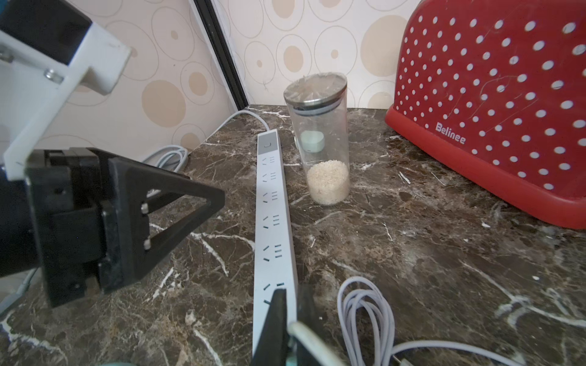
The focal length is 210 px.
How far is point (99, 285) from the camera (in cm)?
11.1
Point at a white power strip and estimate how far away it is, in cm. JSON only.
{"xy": [275, 271], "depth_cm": 21.9}
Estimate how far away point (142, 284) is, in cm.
28.4
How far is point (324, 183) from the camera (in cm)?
27.7
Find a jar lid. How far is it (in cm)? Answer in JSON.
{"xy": [318, 89], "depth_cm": 21.1}
